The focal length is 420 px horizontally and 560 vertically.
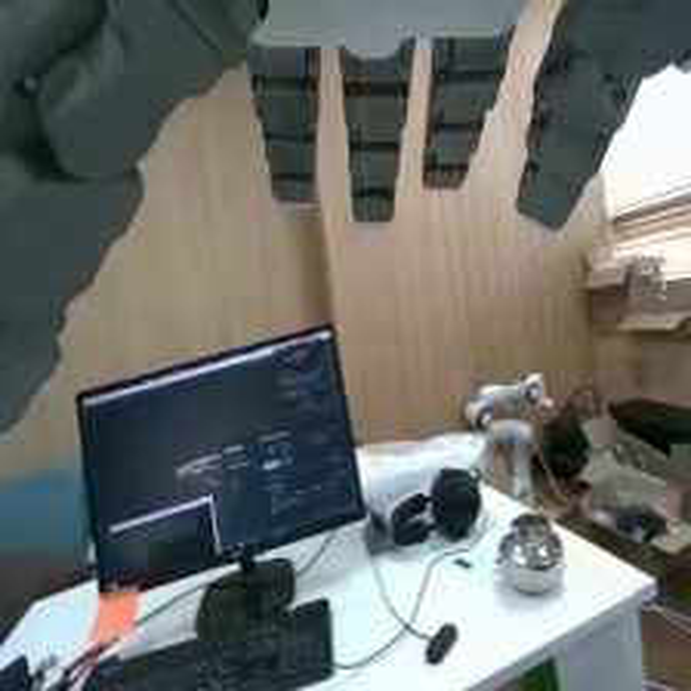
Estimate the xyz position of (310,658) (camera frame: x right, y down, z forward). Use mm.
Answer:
(-65, 384, 680)

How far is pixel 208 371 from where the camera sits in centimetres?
88.6

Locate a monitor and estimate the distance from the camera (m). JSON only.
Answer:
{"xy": [223, 448], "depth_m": 0.874}

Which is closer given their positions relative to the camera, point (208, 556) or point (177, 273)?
point (208, 556)

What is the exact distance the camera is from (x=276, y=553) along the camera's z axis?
1035 mm

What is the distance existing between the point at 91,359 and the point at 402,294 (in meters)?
1.798

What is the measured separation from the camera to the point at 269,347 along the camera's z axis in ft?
2.981

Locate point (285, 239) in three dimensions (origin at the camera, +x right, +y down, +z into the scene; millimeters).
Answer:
(-395, -483, 2590)

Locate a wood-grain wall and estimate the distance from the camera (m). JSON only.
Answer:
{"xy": [408, 310], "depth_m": 2.658}

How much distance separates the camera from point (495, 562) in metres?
0.821

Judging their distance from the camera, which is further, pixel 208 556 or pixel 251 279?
pixel 251 279

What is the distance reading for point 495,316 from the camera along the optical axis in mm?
2967

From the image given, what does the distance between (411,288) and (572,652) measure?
209.4cm

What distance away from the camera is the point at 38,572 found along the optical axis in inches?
65.40

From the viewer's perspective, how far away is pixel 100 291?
2291 mm

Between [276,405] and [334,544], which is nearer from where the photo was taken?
[276,405]

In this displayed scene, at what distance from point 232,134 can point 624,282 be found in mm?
2820

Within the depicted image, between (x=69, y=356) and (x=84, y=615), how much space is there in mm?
1615

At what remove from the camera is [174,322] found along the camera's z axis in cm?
240.3
